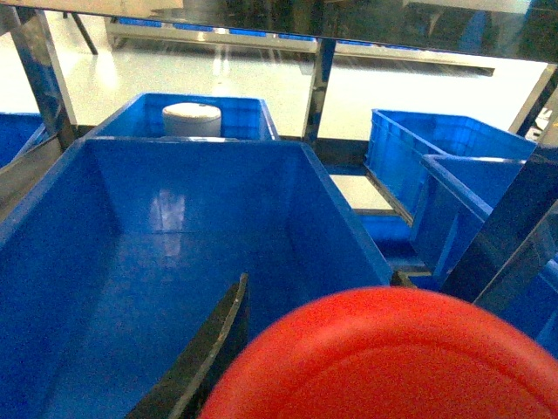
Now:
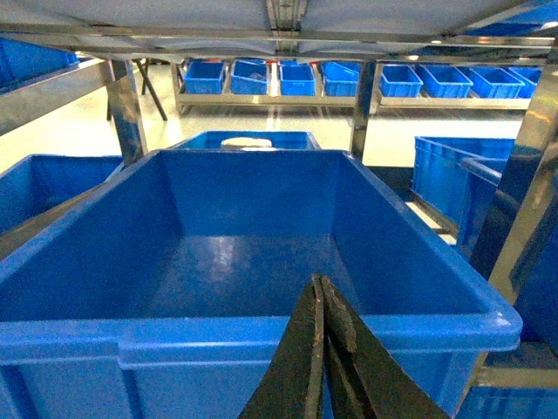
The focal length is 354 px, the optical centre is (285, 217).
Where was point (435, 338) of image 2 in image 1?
out of view
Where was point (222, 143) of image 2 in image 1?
[164, 111]
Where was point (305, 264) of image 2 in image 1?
[259, 269]
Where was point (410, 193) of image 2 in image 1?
[363, 167]
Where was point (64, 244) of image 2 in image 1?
out of view
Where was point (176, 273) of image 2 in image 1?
[115, 286]
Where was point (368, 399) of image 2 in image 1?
on the gripper
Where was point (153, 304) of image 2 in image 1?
[89, 331]
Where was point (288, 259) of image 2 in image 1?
[240, 263]
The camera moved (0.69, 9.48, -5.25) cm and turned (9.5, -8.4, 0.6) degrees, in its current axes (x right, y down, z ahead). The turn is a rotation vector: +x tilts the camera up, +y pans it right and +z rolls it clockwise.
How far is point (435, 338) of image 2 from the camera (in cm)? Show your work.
Same point in image 1: out of view, so can't triangulate
Estimated depth ≈ 20.1 cm
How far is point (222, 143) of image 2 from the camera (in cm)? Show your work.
Same point in image 1: (164, 111)
Lens distortion: small
With the camera's turn undone = (164, 111) rotated by (-9.5, 8.4, -0.6) degrees = (222, 176)
Parallax in y = 176 − 143 = 33 px
Pixels from centre = 176 − 217 = -41 px
Depth = (focal length × move down − pixels from centre × move ahead) / parallax = (354 × 9.48 − (-41) × (-5.25)) / 33 = (3355.92 − 215.25) / 33 = 3140.67 / 33 = 95.2 cm
